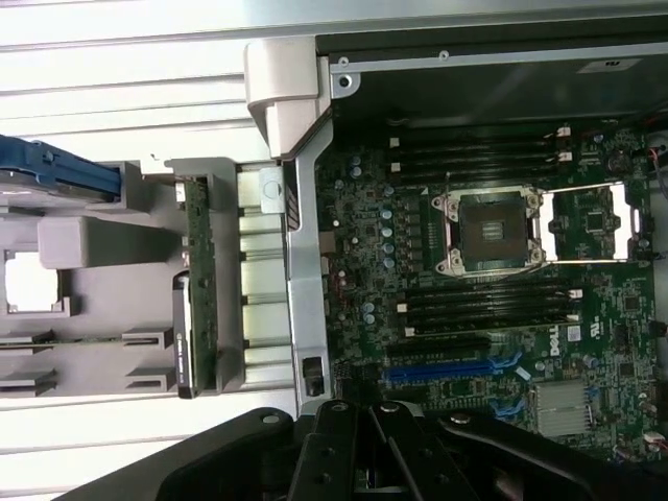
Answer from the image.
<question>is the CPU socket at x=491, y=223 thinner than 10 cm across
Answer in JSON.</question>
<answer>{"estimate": true}</answer>
